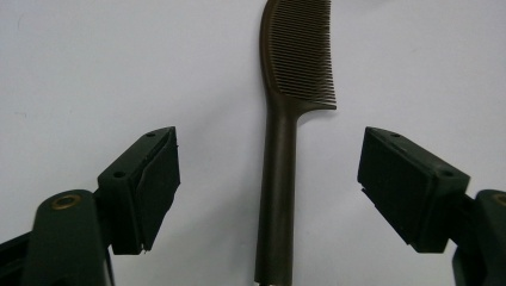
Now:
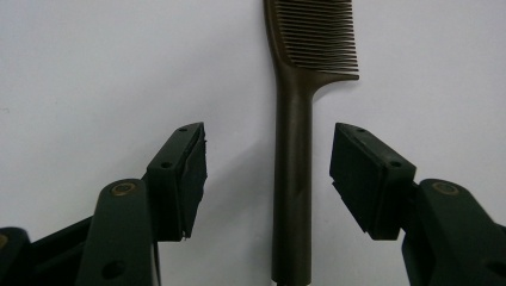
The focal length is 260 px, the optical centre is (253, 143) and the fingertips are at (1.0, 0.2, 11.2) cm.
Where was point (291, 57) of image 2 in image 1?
[280, 87]
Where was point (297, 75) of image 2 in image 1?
[285, 101]
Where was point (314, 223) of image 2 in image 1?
[296, 234]
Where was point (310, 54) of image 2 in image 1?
[296, 86]
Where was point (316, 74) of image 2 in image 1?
[301, 102]
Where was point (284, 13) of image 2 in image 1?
[276, 54]
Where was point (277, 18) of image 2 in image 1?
[270, 57]
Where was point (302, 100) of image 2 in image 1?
[288, 121]
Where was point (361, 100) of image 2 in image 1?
[338, 128]
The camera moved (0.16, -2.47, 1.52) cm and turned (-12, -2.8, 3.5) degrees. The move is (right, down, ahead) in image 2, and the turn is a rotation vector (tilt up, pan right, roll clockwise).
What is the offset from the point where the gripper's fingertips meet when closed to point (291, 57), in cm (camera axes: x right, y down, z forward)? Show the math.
Match in image 1: (280, 87)
Lens distortion: small
Without the rotation = (280, 87) rotated by (12, 2.8, -3.5) degrees = (290, 24)
Shift in y = 24 − 57 = -33 px
Pixels from centre = 24 − 143 = -119 px
Depth = (focal length × move down − pixels from centre × move ahead) / shift = (260 × (-2.47) − (-119) × 1.52) / (-33) = (-642.2 − (-180.88)) / (-33) = -461.32 / (-33) = 14.0 cm
Right of the camera = (x − centre x) × depth / focal length = (291 − 253) × 14.0 / 260 = 2.0 cm
Down from the camera = (y − centre y) × depth / focal length = (57 − 143) × 14.0 / 260 = -4.6 cm
From the fingertips = (right, down, depth) − fingertips = (2.0, -4.6, 14.0) − (1.0, 0.2, 11.2) = (1.0, -4.8, 2.8) cm
Between the fingers? no
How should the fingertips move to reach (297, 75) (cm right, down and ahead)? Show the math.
Match in image 1: (285, 101)
Lens distortion: small
Without the rotation = (285, 101) rotated by (12, 2.8, -3.5) degrees = (296, 39)
Shift in y = 39 − 75 = -36 px
Pixels from centre = 39 − 143 = -104 px
Depth = (focal length × move down − pixels from centre × move ahead) / shift = (260 × (-2.47) − (-104) × 1.52) / (-36) = (-642.2 − (-158.08)) / (-36) = -484.12 / (-36) = 13.4 cm
Right of the camera = (x − centre x) × depth / focal length = (297 − 253) × 13.4 / 260 = 2.3 cm
Down from the camera = (y − centre y) × depth / focal length = (75 − 143) × 13.4 / 260 = -3.5 cm
From the fingertips = (right, down, depth) − fingertips = (2.3, -3.5, 13.4) − (1.0, 0.2, 11.2) = (1.3, -3.7, 2.2) cm
Between the fingers? no
